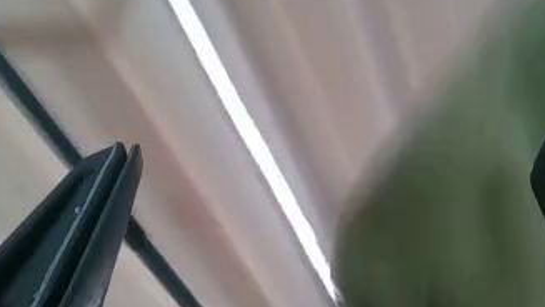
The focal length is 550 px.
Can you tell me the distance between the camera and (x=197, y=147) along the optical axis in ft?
2.60

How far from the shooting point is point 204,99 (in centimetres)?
71.9

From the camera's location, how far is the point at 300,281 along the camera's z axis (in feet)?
3.15

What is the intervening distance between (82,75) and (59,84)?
0.101 feet

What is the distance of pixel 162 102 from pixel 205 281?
1.134 feet

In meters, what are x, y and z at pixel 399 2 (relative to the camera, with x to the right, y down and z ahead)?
(0.175, -0.209, 0.762)

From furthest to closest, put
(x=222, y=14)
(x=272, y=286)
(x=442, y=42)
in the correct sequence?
1. (x=272, y=286)
2. (x=442, y=42)
3. (x=222, y=14)

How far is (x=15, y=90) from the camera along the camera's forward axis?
0.48 metres

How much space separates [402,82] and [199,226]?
393mm

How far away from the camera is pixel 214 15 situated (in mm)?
642

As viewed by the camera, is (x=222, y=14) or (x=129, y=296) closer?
(x=222, y=14)

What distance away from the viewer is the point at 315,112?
2.560 feet

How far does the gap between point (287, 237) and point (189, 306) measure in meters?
0.25

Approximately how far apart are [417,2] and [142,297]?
2.166 ft

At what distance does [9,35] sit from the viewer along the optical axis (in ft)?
2.06

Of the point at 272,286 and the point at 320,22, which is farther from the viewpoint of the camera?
the point at 272,286

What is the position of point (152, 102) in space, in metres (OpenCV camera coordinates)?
(-0.165, -0.068, 0.752)

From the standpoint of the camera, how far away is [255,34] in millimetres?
681

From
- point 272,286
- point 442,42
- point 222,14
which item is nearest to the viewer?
point 222,14

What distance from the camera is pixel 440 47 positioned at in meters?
0.80

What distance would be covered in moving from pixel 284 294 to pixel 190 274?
0.20 metres

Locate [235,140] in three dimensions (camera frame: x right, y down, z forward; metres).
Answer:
(-0.052, -0.016, 0.756)
